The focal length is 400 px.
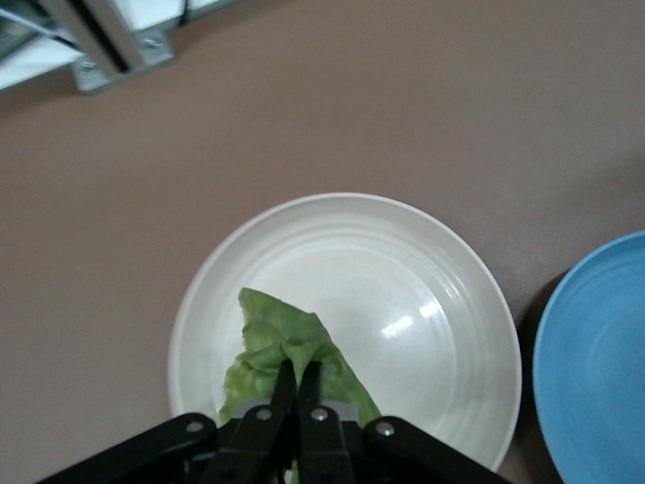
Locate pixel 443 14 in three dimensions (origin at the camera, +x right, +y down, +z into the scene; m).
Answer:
(0.103, -0.193, 0.335)

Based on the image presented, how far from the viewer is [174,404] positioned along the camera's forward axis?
22.0 cm

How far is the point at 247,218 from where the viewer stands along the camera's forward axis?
282 mm

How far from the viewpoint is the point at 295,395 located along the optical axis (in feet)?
0.439

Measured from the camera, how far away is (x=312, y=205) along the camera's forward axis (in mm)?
255

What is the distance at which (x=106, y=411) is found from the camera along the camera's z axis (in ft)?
0.802

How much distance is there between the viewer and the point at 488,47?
321 mm

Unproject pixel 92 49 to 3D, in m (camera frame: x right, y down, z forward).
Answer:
(-0.174, -0.145, 0.301)

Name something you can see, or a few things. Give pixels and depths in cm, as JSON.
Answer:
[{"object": "lettuce", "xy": [271, 340], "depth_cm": 18.8}]

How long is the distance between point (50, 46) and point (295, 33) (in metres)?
0.215

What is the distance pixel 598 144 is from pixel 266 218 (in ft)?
0.802

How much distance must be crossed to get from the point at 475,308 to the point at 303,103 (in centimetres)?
19.9

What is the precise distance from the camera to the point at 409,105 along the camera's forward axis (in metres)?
0.306

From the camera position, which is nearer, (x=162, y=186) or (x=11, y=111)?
(x=162, y=186)

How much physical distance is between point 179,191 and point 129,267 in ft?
0.211

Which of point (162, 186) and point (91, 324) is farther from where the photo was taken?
point (162, 186)

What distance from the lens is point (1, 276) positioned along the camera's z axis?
280mm

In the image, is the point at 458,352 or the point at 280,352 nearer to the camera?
the point at 280,352
